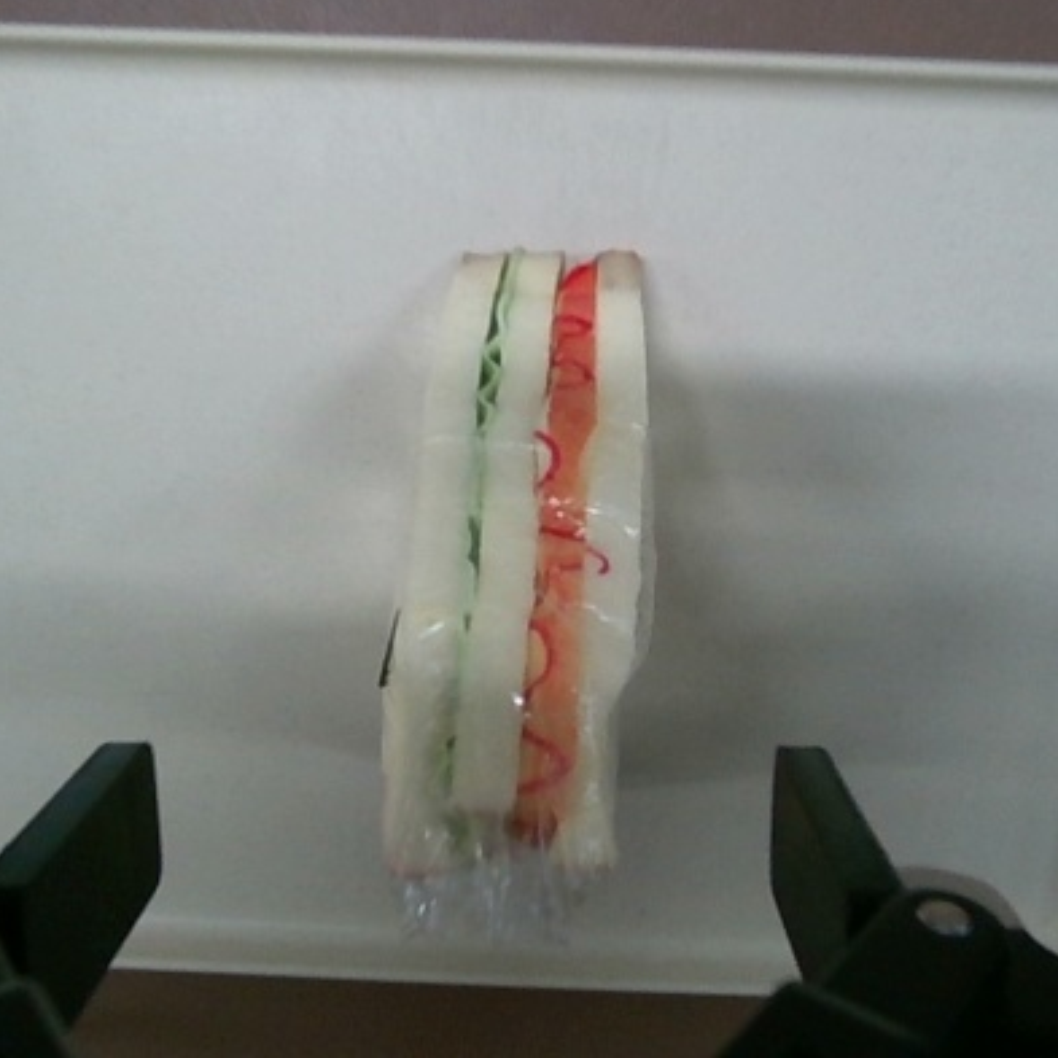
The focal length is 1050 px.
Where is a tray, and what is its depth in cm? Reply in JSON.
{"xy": [98, 289], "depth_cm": 27.4}
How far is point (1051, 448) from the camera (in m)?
0.282
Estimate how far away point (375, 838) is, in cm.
31.0
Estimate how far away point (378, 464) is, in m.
0.284
